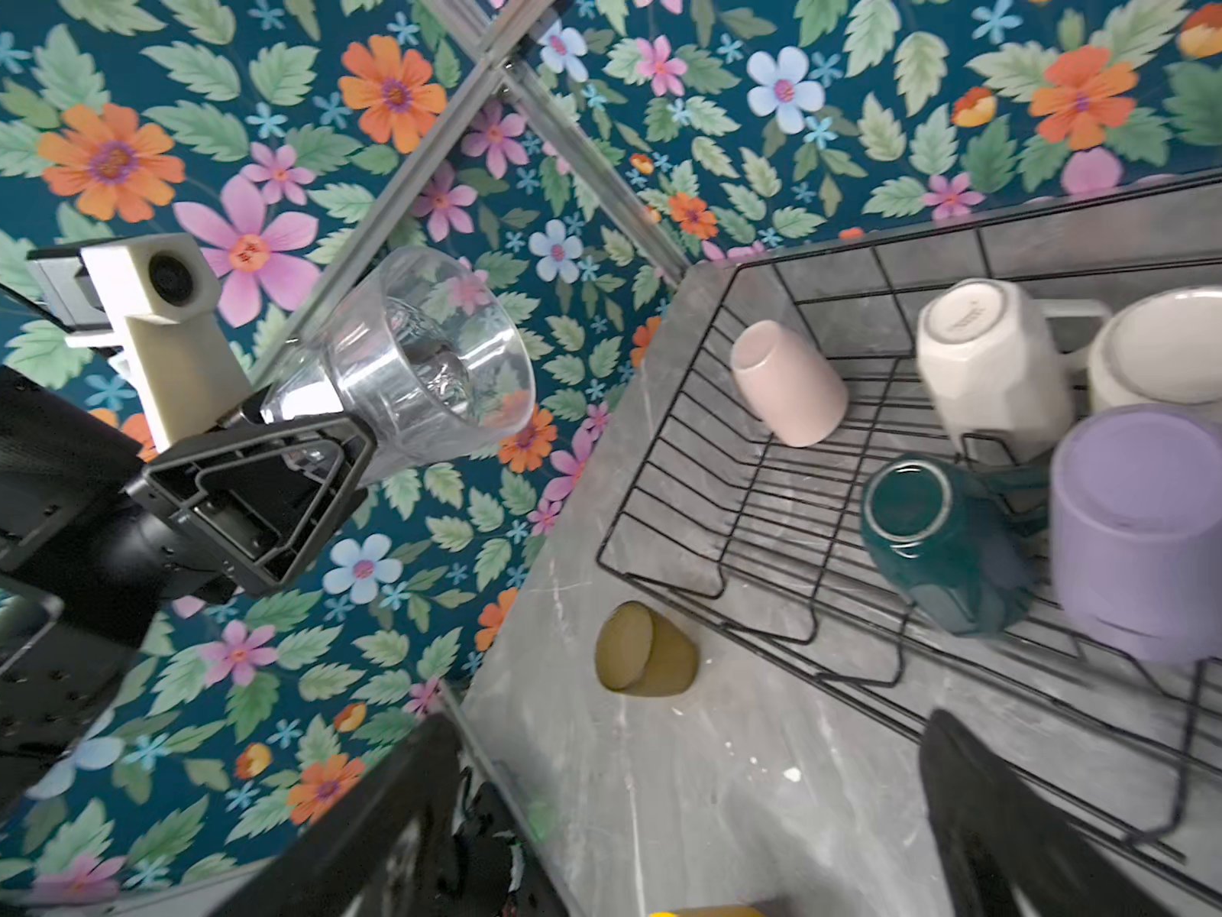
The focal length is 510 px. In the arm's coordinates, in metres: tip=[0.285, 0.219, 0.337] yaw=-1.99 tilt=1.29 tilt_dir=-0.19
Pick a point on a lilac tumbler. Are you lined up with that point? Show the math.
Lilac tumbler: at (1155, 533)
Where the gripper would land, going straight down: (1046, 882)
Gap right in the image ~ 0.105 m
Gap up in the image ~ 0.087 m
Image right, in the arm's axes = (cos(yaw), sin(yaw)) = (cos(-1.99), sin(-1.99)) = (-0.407, -0.913)
Image up, in the arm's axes = (-sin(yaw), cos(yaw)) = (0.913, -0.407)
Move = gap right * image right + gap up * image up = 0.105 * (-0.407, -0.913) + 0.087 * (0.913, -0.407) = (0.037, -0.131) m
New position = tip + move = (0.285, 0.219) + (0.037, -0.131) = (0.322, 0.088) m
Length of the move = sqrt(0.037**2 + (-0.131)**2) = 0.136 m
Lined up (within 0.02 m)? 0.136 >= 0.02, so no
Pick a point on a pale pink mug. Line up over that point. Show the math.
Pale pink mug: at (788, 380)
Where the gripper would land, going straight down: (1046, 882)
Gap right in the image ~ -0.043 m
Gap up in the image ~ 0.317 m
Image right, in the arm's axes = (cos(yaw), sin(yaw)) = (cos(-1.99), sin(-1.99)) = (-0.407, -0.913)
Image up, in the arm's axes = (-sin(yaw), cos(yaw)) = (0.913, -0.407)
Move = gap right * image right + gap up * image up = -0.043 * (-0.407, -0.913) + 0.317 * (0.913, -0.407) = (0.307, -0.090) m
New position = tip + move = (0.285, 0.219) + (0.307, -0.090) = (0.592, 0.129) m
Length of the move = sqrt(0.307**2 + (-0.090)**2) = 0.320 m
Lined up before moving (within 0.02 m)? 0.320 >= 0.02, so no
